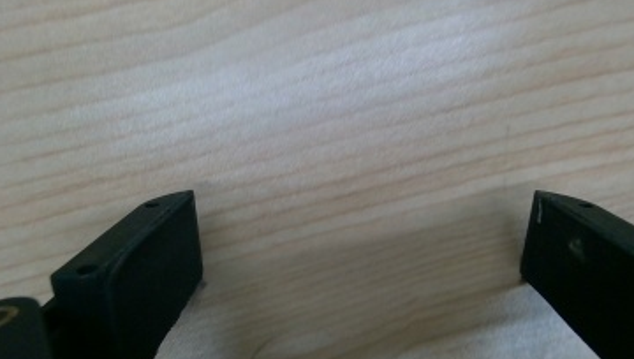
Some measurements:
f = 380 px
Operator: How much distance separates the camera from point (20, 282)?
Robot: 10.0 centimetres.
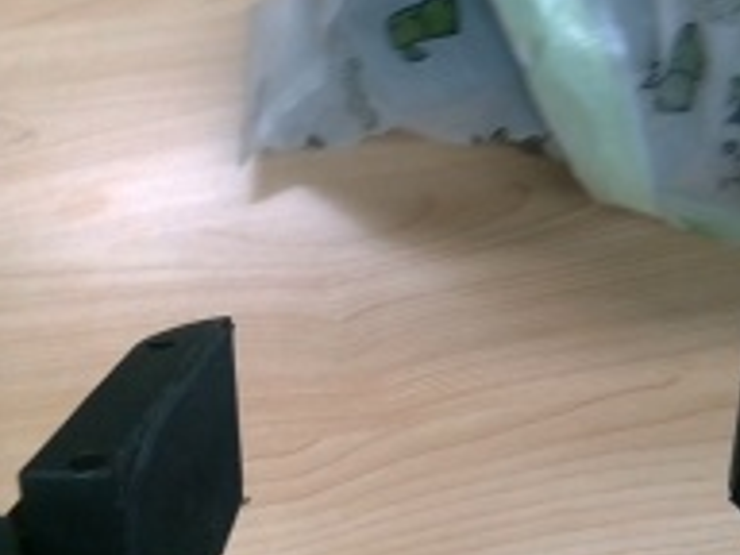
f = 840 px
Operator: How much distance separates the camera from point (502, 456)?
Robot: 34.4 centimetres.
